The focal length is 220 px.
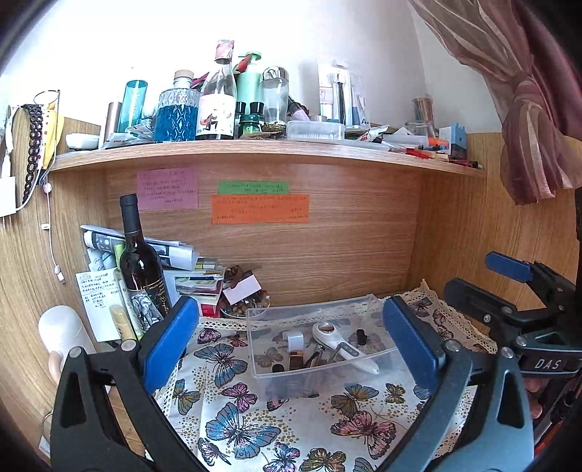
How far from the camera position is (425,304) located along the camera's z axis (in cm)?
48.0

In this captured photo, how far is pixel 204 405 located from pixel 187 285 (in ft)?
0.664

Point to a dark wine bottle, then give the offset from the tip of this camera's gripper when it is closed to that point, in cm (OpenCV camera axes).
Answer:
(139, 261), offset (-21.7, 0.4, 13.6)

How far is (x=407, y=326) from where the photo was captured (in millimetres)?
83

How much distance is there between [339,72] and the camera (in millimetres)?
373

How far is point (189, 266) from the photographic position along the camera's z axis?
0.356 m

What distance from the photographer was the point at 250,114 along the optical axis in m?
0.278

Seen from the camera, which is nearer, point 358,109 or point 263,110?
point 263,110

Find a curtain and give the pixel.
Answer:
[527, 127]

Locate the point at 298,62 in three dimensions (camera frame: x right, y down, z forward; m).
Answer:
(0.017, -0.404, 0.409)

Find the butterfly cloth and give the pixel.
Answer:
(236, 410)

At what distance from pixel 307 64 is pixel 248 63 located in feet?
0.553

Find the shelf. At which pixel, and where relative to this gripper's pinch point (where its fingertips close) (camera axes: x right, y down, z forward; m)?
(254,149), offset (-0.040, -0.129, 0.100)

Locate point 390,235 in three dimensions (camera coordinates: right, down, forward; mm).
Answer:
(261, 3, 549)

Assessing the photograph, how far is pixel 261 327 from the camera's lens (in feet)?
1.370

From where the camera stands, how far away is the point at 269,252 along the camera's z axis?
0.499 meters

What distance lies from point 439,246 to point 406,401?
0.375 metres

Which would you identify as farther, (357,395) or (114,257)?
(114,257)

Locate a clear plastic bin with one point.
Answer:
[262,377]

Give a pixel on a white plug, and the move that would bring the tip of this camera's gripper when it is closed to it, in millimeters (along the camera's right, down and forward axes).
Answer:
(293, 339), offset (3, 147, 228)

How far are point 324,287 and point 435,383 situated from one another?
1.651 feet

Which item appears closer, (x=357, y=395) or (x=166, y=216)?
(x=357, y=395)

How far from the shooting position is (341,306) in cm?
48.1
